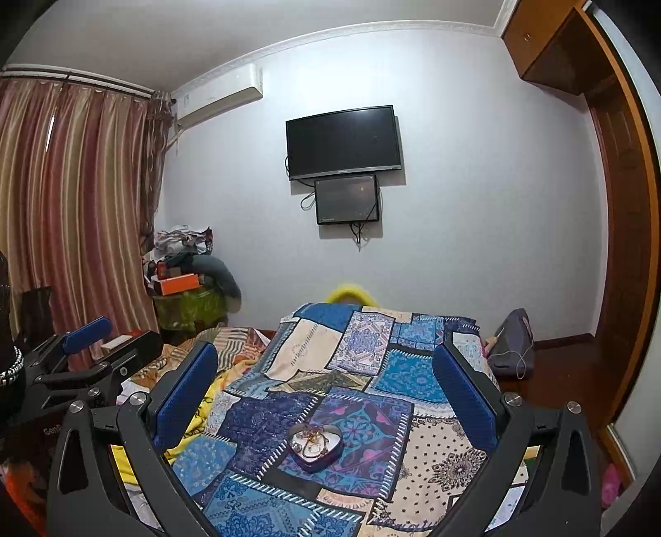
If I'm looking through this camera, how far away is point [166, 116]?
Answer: 1.76 m.
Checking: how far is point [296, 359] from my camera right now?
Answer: 0.80 m.
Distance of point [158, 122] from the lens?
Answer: 1.72 m.
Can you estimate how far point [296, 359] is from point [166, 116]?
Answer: 2.47 m.
